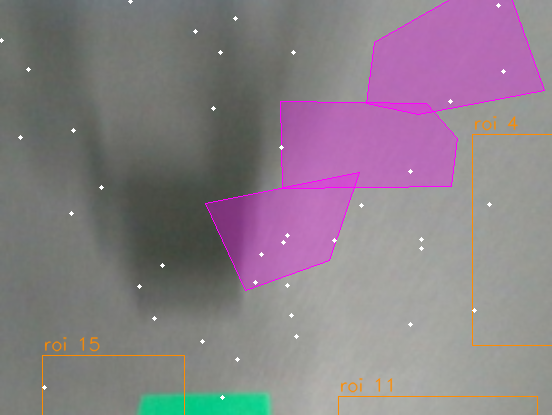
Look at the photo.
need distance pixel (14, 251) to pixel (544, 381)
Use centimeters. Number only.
19.5

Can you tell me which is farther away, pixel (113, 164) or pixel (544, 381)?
pixel (544, 381)

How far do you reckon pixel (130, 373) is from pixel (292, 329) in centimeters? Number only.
6.3

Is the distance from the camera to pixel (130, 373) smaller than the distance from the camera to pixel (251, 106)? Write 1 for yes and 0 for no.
0

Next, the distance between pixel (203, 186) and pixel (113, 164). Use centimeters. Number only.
2.8

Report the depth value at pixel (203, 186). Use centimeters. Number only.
18.9

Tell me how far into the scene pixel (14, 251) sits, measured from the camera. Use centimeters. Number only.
19.6

